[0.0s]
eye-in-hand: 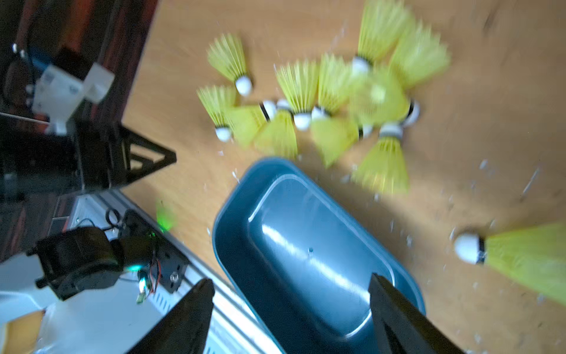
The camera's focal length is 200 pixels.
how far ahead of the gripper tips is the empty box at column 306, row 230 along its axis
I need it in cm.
16.2 cm

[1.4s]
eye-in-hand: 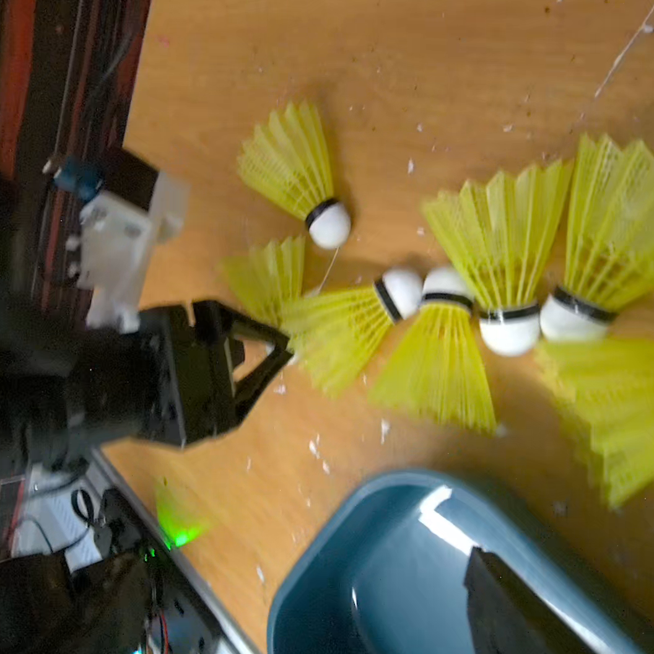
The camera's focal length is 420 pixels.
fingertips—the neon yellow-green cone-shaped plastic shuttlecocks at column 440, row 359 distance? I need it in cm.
15.1 cm

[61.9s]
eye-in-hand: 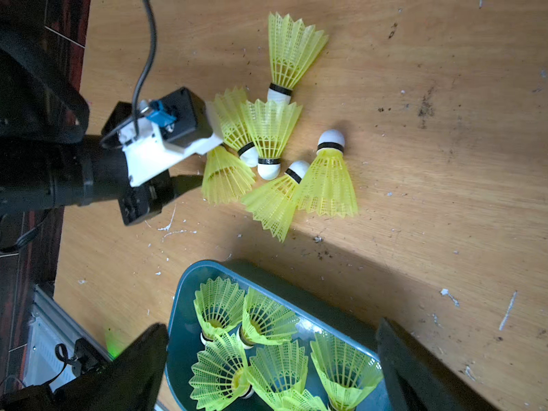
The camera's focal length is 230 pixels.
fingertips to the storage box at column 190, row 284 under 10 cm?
no

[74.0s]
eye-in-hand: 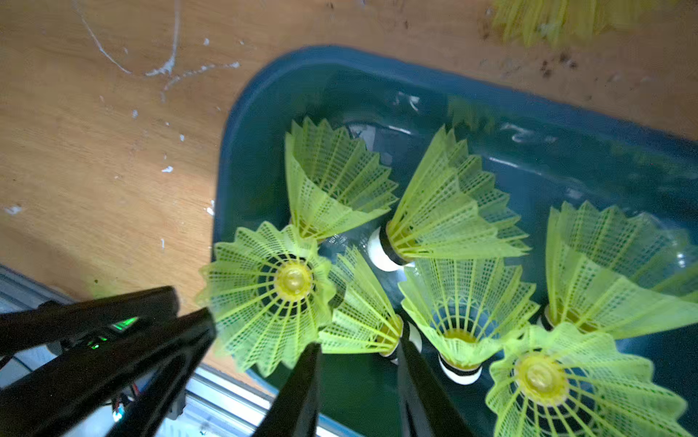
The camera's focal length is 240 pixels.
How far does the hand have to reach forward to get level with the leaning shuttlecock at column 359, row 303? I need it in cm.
4.5 cm

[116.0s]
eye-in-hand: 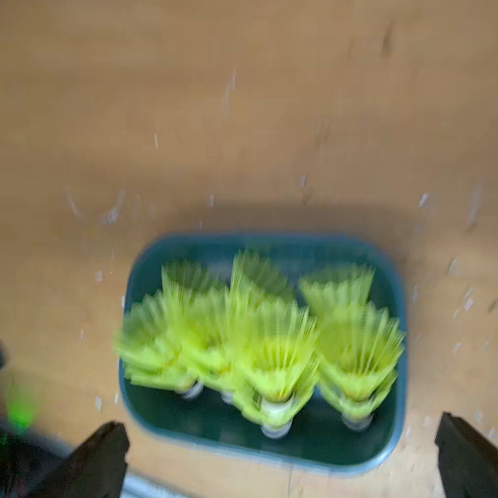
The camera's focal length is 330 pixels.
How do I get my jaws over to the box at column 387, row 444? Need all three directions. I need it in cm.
right: 7.9 cm; down: 12.6 cm; forward: 8.7 cm

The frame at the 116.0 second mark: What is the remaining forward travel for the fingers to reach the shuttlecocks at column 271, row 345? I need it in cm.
12.4 cm

